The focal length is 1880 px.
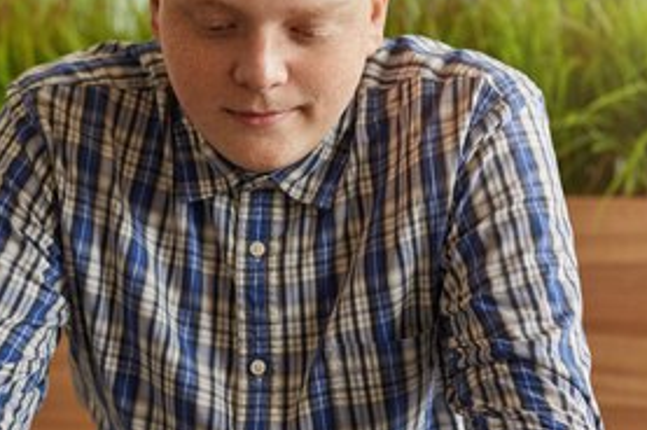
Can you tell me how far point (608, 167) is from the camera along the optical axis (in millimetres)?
2777

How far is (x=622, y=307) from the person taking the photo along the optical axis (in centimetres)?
267

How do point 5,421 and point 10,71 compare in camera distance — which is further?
point 10,71

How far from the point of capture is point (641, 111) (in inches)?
109

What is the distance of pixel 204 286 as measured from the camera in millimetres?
1727

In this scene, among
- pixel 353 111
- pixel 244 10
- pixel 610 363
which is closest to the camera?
pixel 244 10

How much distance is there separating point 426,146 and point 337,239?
0.12m

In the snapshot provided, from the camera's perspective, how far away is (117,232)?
68.1 inches

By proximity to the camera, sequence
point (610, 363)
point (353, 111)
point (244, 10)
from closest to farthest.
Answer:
point (244, 10) < point (353, 111) < point (610, 363)

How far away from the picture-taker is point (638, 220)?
267 centimetres

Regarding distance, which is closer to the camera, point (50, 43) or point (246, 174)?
point (246, 174)

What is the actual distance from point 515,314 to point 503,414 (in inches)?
3.4

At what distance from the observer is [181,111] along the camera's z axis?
1771mm

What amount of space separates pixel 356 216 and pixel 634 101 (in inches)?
44.3

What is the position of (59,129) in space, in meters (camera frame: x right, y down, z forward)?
(-0.25, -0.08, 1.77)

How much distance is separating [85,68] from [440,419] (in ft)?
1.59

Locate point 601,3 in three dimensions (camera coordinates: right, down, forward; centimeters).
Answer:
(42, -32, 291)

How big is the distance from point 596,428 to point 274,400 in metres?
0.30

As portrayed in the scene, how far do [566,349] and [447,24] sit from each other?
52.3 inches

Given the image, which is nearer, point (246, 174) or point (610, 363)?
point (246, 174)

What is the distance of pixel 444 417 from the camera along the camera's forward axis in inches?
72.5

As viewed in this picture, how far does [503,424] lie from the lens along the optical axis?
1.57m

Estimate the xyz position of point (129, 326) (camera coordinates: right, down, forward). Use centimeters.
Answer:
(-18, 10, 174)
